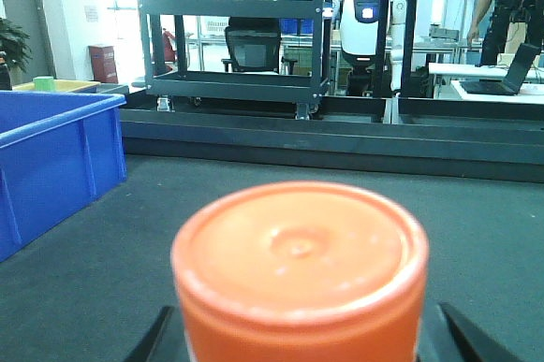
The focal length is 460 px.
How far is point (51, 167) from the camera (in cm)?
73.0
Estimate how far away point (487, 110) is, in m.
1.74
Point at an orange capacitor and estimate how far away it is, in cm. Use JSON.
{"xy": [300, 299], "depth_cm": 7.2}
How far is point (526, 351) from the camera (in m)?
0.51
